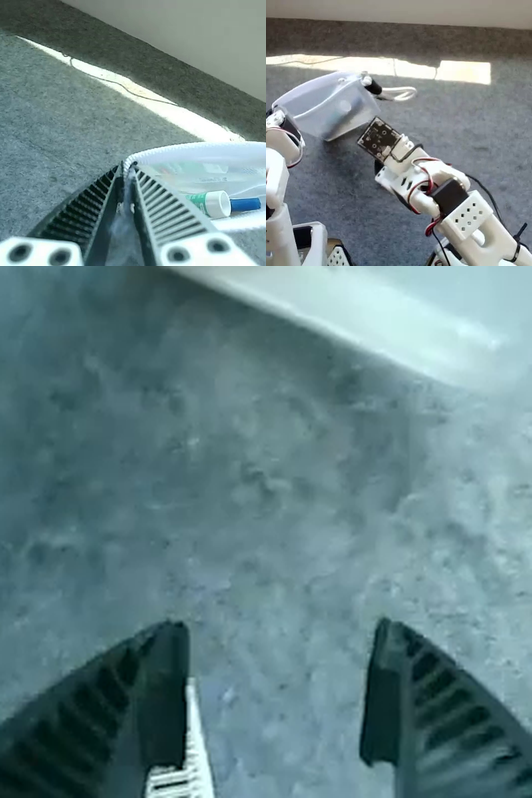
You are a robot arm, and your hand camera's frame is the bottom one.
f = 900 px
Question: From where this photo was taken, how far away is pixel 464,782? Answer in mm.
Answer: 97 mm.

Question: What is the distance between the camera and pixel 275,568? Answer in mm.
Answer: 245 mm.

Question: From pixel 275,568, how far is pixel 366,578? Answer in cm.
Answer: 2.6 cm.

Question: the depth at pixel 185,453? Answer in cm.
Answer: 24.8 cm.

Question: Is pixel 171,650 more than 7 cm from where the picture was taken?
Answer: Yep.

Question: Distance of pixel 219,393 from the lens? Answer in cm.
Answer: 25.5 cm.

